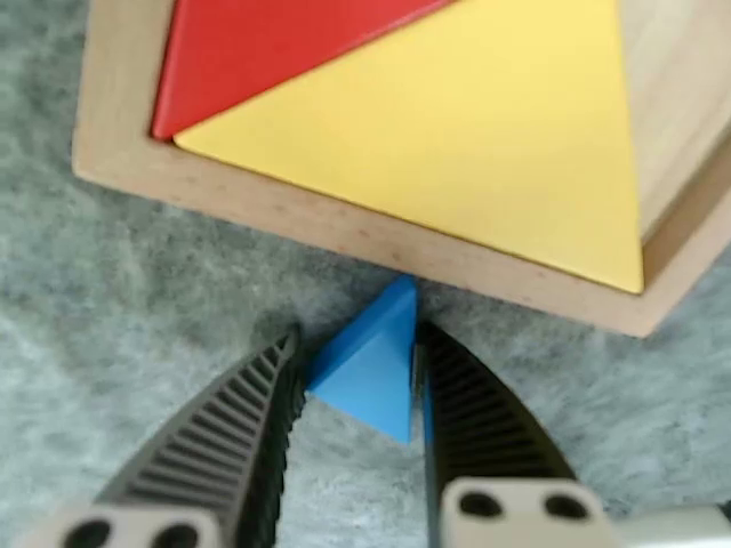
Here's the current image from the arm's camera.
- Compare the depth of the red triangle at pixel 264,45 and the carpet at pixel 115,320. Which is farther? Tell me briefly.
- The carpet, I'd say.
